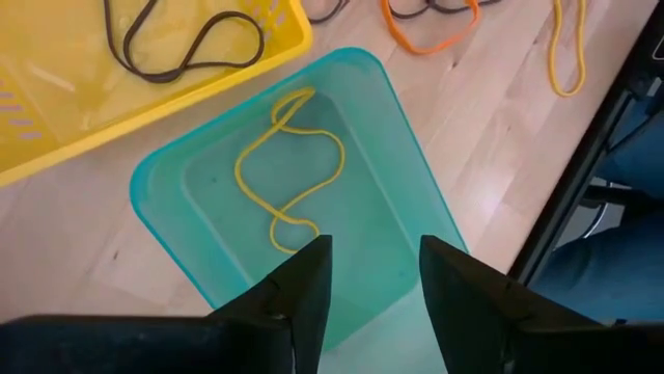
**Question:** Distance, please: fingertips to the teal basket at [381, 207]. Measure in inches.
**Answer:** 5.4 in

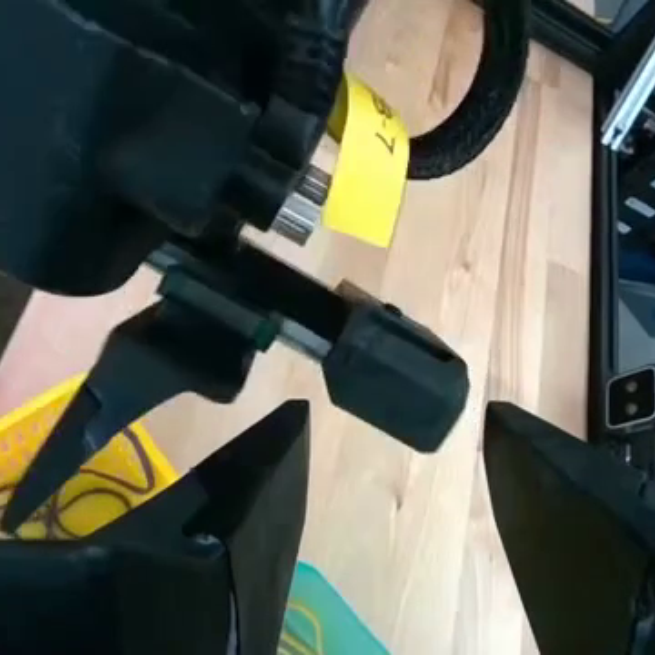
**Question:** Distance, please: fingertips to the teal basket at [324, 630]. Measure in inches.
**Answer:** 8.5 in

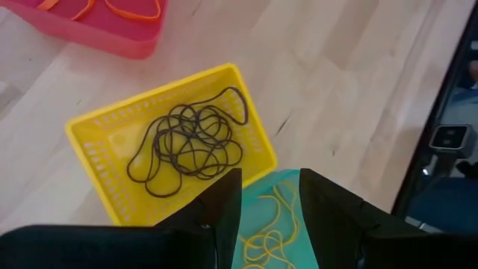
**Question:** Distance, please: fingertips to the red basket at [110, 39]. Measure in inches.
**Answer:** 6.9 in

